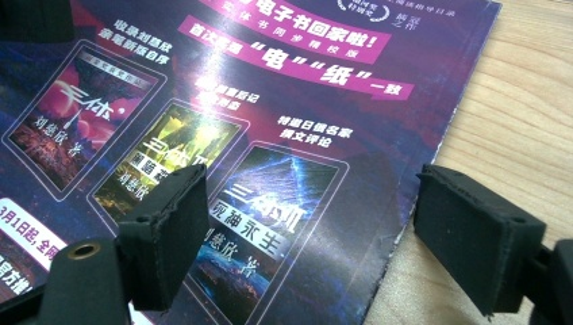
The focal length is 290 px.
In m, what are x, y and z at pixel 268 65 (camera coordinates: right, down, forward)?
(-0.008, -0.045, 0.138)

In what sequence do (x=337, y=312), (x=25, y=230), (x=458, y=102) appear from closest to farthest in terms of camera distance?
(x=337, y=312), (x=25, y=230), (x=458, y=102)

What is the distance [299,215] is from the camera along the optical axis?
91 millimetres

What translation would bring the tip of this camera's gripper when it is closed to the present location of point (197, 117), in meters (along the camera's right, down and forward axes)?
(-0.043, -0.024, 0.003)

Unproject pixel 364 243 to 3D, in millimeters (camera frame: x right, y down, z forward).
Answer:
(23, 23, 85)

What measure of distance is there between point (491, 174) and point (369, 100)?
53mm

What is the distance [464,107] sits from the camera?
0.410ft

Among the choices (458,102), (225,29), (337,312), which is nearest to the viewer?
(337,312)

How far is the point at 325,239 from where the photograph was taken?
0.086 metres

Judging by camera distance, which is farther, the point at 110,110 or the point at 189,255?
the point at 110,110

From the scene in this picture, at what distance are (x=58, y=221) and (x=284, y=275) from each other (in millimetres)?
79

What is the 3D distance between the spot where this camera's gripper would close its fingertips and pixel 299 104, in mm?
30

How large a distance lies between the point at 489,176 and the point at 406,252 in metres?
0.044

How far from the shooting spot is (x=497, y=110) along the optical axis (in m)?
0.121

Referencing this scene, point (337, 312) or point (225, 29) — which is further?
point (225, 29)

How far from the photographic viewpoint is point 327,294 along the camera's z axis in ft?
0.258

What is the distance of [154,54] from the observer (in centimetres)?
13.3

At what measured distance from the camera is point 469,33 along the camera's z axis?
0.460ft

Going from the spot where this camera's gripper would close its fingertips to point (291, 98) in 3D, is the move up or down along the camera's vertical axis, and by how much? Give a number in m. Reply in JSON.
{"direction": "up", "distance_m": 0.032}

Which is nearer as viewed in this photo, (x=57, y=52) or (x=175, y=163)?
(x=175, y=163)

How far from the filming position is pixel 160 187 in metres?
0.074

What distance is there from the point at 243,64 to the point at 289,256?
0.092 m

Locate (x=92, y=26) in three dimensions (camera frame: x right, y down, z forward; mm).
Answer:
(-95, -67, 143)

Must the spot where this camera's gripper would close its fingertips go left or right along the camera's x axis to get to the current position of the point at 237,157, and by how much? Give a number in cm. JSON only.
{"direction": "left", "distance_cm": 2.6}

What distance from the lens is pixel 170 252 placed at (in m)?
0.066

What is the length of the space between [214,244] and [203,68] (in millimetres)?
78
